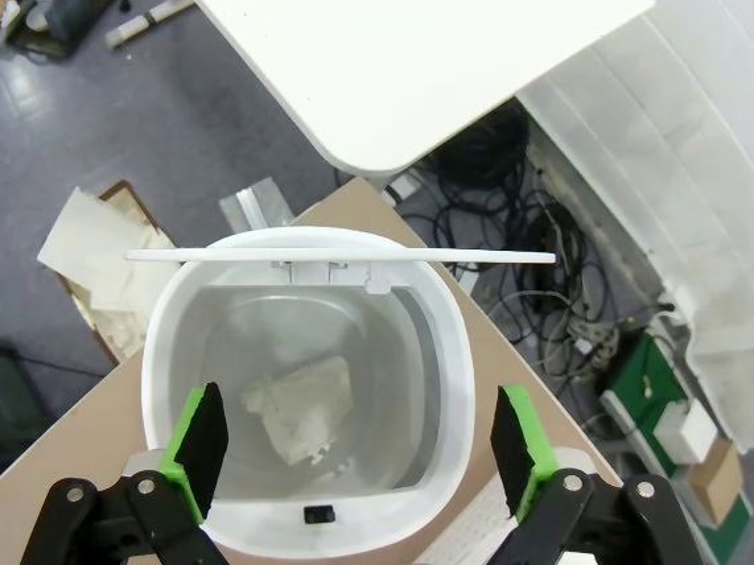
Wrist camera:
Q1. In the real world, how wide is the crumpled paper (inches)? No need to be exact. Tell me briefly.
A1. roughly 2 inches

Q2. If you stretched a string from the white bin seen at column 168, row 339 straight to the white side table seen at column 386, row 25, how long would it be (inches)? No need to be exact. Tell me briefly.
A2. About 14 inches, straight-line.

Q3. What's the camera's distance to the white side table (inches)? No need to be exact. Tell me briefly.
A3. 16 inches.

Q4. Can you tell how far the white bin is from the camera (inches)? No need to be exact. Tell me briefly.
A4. Depth: 7 inches.

